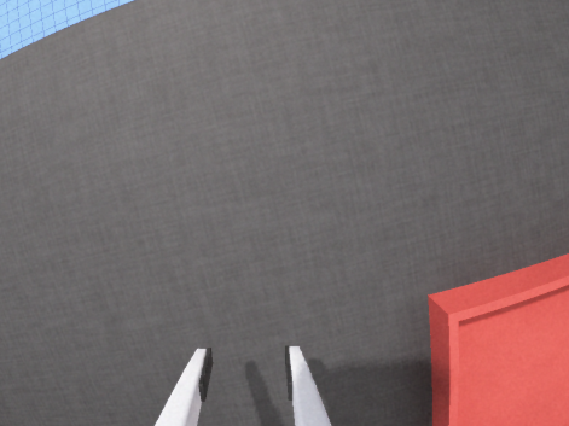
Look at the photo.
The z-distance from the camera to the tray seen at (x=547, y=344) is 0.229 meters.
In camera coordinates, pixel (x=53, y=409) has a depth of 0.227 meters.
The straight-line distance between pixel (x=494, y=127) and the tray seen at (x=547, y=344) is 0.157 meters.
